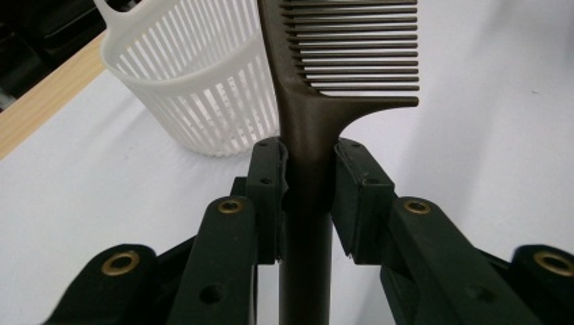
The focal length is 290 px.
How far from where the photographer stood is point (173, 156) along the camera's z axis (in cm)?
23.9

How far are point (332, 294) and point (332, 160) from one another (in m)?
0.106

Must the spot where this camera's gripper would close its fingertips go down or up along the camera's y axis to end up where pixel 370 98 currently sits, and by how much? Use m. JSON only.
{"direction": "up", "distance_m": 0.027}

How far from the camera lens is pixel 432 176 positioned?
0.661 ft

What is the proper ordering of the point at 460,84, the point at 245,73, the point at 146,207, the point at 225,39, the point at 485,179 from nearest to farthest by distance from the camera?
the point at 245,73 < the point at 485,179 < the point at 146,207 < the point at 460,84 < the point at 225,39

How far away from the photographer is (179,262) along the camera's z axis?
70 mm

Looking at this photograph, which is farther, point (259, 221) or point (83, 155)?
point (83, 155)

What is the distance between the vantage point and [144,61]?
20.2cm

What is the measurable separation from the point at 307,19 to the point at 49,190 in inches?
10.02

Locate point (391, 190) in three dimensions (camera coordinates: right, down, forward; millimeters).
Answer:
(28, 7, 77)

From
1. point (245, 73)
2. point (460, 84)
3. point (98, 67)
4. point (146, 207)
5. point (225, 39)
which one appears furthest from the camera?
point (98, 67)

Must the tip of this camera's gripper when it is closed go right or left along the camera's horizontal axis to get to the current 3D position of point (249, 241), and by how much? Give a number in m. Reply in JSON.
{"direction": "left", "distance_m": 0.018}

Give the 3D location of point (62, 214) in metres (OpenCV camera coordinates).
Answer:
(-0.171, 0.040, 0.222)

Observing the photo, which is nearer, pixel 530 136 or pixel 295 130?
pixel 295 130

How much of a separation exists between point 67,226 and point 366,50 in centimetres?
24.0

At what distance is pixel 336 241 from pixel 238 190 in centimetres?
11.6

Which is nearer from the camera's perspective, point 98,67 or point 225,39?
point 225,39

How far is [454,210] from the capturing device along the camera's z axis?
0.614ft

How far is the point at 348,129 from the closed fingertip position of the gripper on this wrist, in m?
0.129

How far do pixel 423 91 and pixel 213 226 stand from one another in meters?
0.231

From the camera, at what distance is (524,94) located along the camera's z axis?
0.751 ft

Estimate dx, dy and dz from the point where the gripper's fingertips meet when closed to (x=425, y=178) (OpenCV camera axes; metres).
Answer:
(0.086, 0.004, 0.089)

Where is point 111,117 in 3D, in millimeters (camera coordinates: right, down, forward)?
(-163, -42, 273)

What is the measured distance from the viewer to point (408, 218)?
68 mm

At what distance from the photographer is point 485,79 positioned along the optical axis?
0.241 meters

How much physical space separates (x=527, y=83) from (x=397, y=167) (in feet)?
0.445

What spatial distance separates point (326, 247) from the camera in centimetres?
10.3
